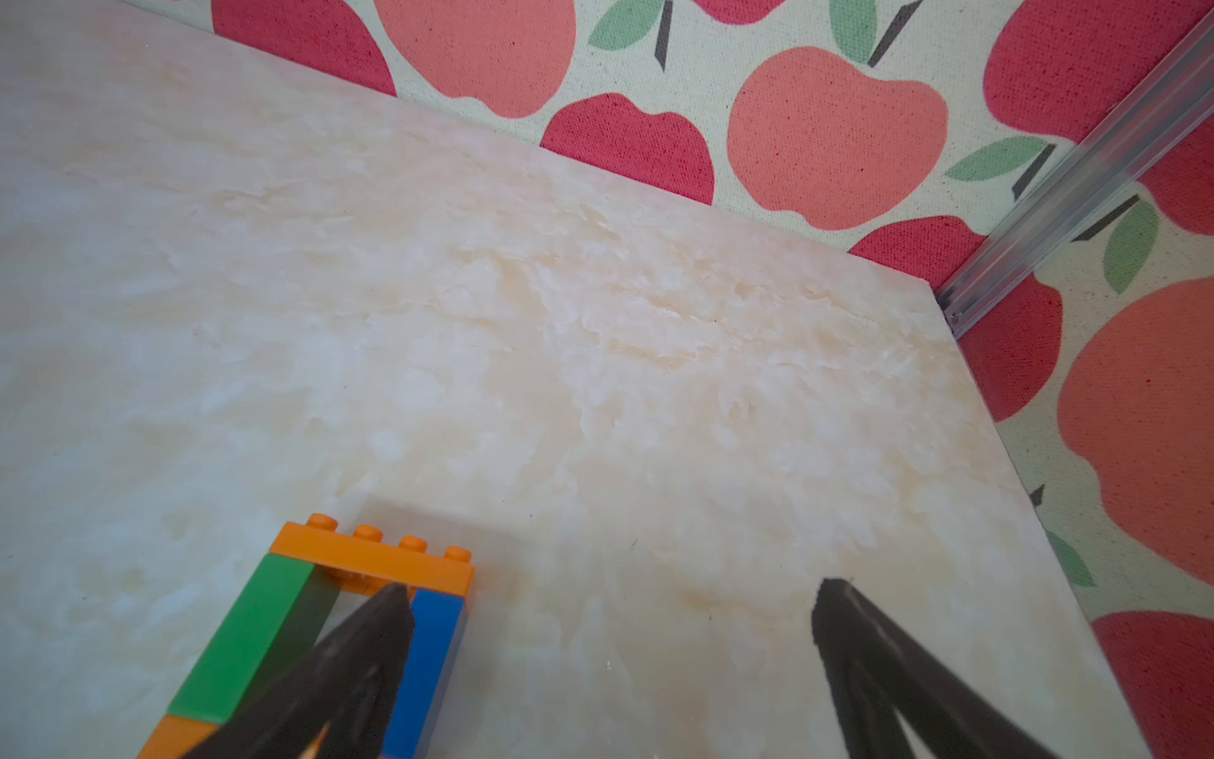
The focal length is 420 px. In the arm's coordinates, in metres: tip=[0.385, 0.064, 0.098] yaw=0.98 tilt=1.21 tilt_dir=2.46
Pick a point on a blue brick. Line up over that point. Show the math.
Blue brick: at (431, 643)
Going straight down, the gripper lands at: (556, 673)
Error right in the picture ≈ -0.043 m
Error up in the picture ≈ 0.001 m
Picture right, in the arm's axes = (cos(yaw), sin(yaw)) = (cos(0.98), sin(0.98)) = (0.557, 0.830)
Picture up, in the arm's axes = (-sin(yaw), cos(yaw)) = (-0.830, 0.557)
Move = error right × picture right + error up × picture up = -0.043 × (0.557, 0.830) + 0.001 × (-0.830, 0.557) = (-0.025, -0.035) m
Target = tip + move = (0.385, 0.064) + (-0.025, -0.035) = (0.360, 0.029) m
Length of the move = √((-0.025)² + (-0.035)²) = 0.043 m
Already lined up (within 0.02 m)? 0.043 ≥ 0.02, so no
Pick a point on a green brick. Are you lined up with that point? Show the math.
Green brick: at (251, 637)
Going straight down, the gripper lands at: (556, 673)
Error right in the picture ≈ -0.093 m
Error up in the picture ≈ 0.001 m
Picture right, in the arm's axes = (cos(yaw), sin(yaw)) = (cos(0.98), sin(0.98)) = (0.557, 0.830)
Picture up, in the arm's axes = (-sin(yaw), cos(yaw)) = (-0.830, 0.557)
Move = error right × picture right + error up × picture up = -0.093 × (0.557, 0.830) + 0.001 × (-0.830, 0.557) = (-0.053, -0.077) m
Target = tip + move = (0.385, 0.064) + (-0.053, -0.077) = (0.332, -0.013) m
Length of the move = √((-0.053)² + (-0.077)²) = 0.093 m
Lined up (within 0.02 m)? 0.093 ≥ 0.02, so no
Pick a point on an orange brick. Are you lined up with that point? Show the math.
Orange brick: at (374, 555)
Going straight down, the gripper lands at: (556, 673)
Error right in the picture ≈ -0.068 m
Error up in the picture ≈ 0.024 m
Picture right, in the arm's axes = (cos(yaw), sin(yaw)) = (cos(0.98), sin(0.98)) = (0.557, 0.830)
Picture up, in the arm's axes = (-sin(yaw), cos(yaw)) = (-0.830, 0.557)
Move = error right × picture right + error up × picture up = -0.068 × (0.557, 0.830) + 0.024 × (-0.830, 0.557) = (-0.058, -0.043) m
Target = tip + move = (0.385, 0.064) + (-0.058, -0.043) = (0.327, 0.021) m
Length of the move = √((-0.058)² + (-0.043)²) = 0.072 m
Lined up (within 0.02 m)? 0.072 ≥ 0.02, so no
